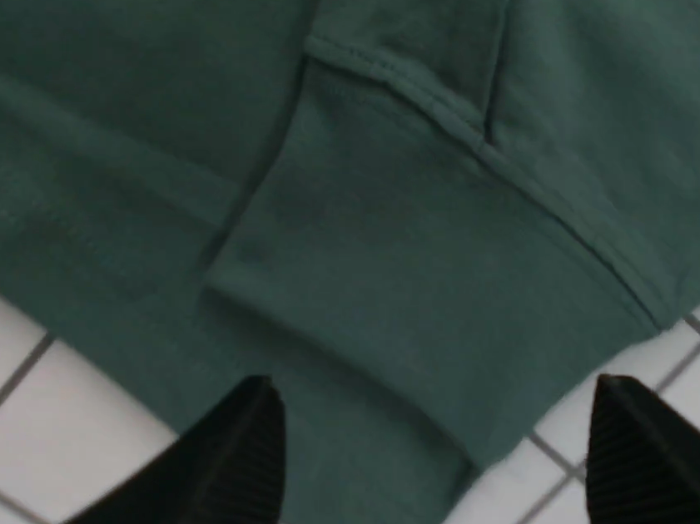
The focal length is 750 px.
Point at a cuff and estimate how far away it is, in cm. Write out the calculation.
Position in the image: (403, 300)
Edge pixels: (271, 168), (586, 376)
Size in pixels = sqrt((586 - 271)^2 + (376 - 168)^2) = 377 px
True size: about 9.4 cm
Distance from the camera = focal length * true size / size in pixels = 750 * 9.4 / 377 = 18.7 cm
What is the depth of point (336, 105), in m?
0.170
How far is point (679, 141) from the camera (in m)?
0.181
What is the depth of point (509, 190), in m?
0.179
